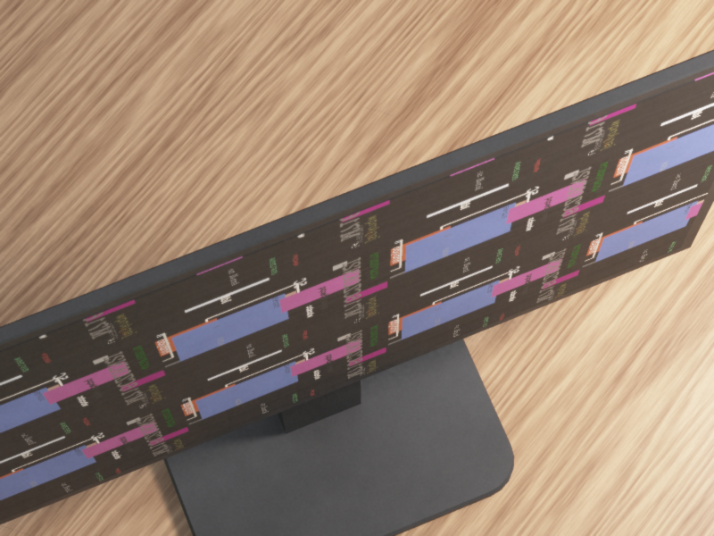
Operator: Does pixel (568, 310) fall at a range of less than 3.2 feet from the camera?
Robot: no
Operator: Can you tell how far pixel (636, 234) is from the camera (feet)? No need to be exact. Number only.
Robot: 4
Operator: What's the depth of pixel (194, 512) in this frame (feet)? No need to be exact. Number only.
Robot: 4
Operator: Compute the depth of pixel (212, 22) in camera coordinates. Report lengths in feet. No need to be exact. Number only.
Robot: 4
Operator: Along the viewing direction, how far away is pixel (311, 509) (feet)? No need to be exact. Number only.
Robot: 4
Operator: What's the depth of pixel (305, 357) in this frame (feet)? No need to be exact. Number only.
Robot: 3
